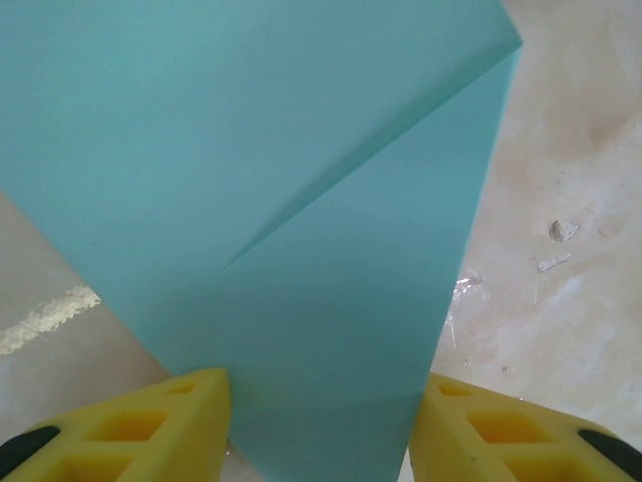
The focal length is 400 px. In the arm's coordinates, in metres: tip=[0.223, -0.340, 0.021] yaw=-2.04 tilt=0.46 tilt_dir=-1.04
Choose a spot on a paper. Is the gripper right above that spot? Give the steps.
Paper: pixel (257, 173)
Where the gripper would land: (317, 388)
Error right in the picture ≈ -0.014 m
Error up in the picture ≈ 0.049 m
Picture right, in the arm's axes = (cos(yaw), sin(yaw)) = (cos(-2.04), sin(-2.04)) = (-0.452, -0.892)
Picture up, in the arm's axes = (-sin(yaw), cos(yaw)) = (0.892, -0.452)
Move = error right × picture right + error up × picture up = -0.014 × (-0.452, -0.892) + 0.049 × (0.892, -0.452) = (0.050, -0.010) m
Goal = tip + move = (0.223, -0.340) + (0.050, -0.010) = (0.273, -0.350) m
Length of the move = √(0.050² + (-0.010)²) = 0.051 m
Lined up (within 0.02 m)? 0.051 ≥ 0.02, so no
